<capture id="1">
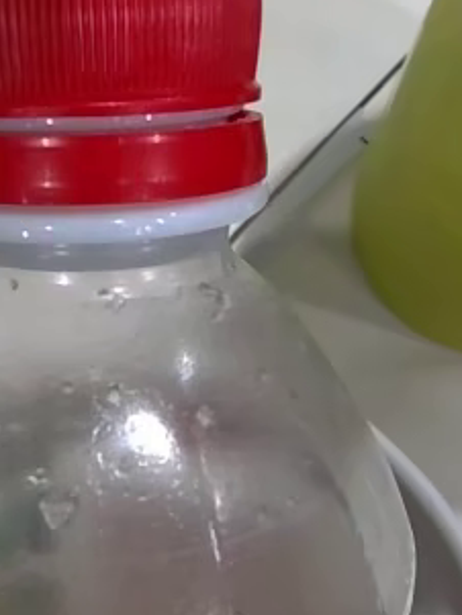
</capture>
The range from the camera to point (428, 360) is 0.463 meters.
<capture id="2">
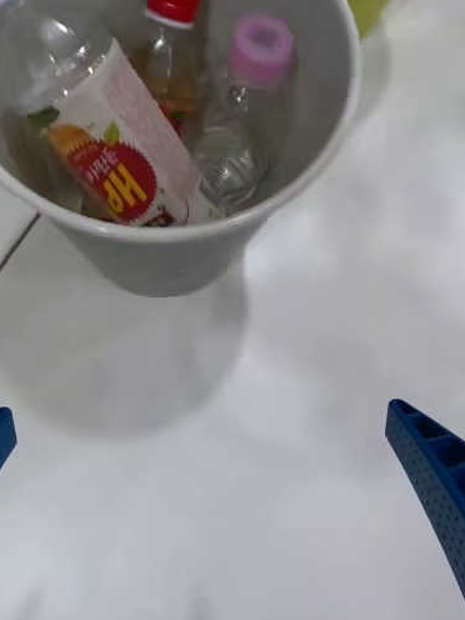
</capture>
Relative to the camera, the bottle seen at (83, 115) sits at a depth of 0.237 meters.
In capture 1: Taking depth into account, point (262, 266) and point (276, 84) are 0.109 meters apart.
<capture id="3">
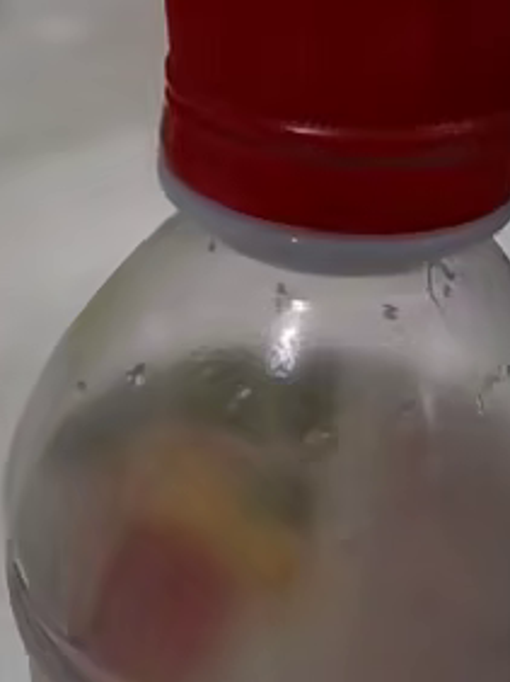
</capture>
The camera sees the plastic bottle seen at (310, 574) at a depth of 0.082 meters.
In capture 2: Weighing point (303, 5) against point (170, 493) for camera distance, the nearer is point (303, 5).
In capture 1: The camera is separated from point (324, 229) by 0.475 meters.
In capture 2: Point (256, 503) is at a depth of 0.416 meters.
